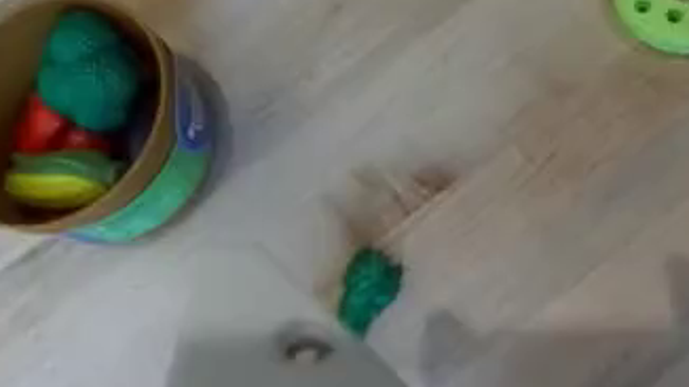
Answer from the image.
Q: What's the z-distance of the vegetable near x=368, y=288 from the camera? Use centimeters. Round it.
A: 43
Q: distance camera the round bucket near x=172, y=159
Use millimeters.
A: 436
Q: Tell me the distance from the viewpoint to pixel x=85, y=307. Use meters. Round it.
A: 0.51
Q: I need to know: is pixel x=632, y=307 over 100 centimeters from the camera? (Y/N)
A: N.
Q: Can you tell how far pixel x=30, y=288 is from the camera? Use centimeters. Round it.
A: 52
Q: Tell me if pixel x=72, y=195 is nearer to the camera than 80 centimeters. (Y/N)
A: Y.
